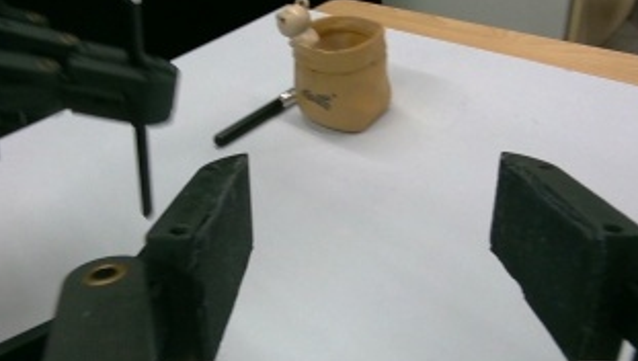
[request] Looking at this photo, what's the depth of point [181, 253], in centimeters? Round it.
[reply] Maybe 7 cm.
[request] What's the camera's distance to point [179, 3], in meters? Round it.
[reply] 1.17 m from the camera.
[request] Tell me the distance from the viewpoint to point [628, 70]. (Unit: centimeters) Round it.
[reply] About 41 cm.
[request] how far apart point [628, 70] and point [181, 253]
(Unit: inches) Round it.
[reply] 19 in or so.
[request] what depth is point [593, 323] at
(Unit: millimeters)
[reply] Its depth is about 71 mm.
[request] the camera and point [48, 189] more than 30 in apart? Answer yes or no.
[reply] No.
